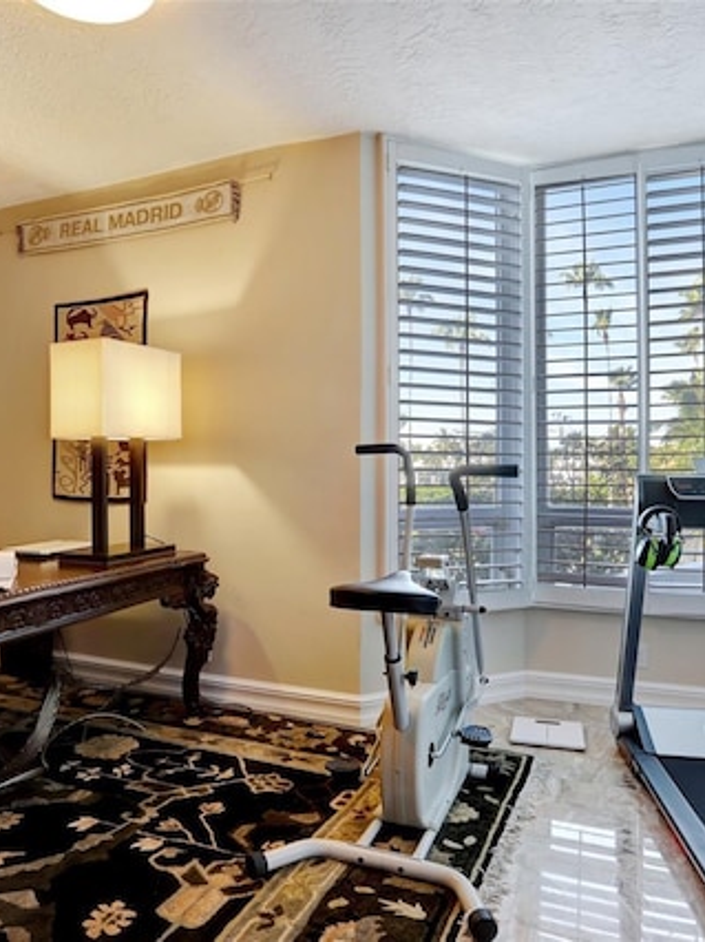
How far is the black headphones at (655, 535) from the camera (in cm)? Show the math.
Edges: (657, 506), (657, 570)
Actual size ≈ 21.9 cm
Size in the image = 570 − 506 = 64 px
Focal length ≈ 690 px
Depth = focal length × actual size / size in the image = 690 × 21.9 / 64 = 236.1 cm
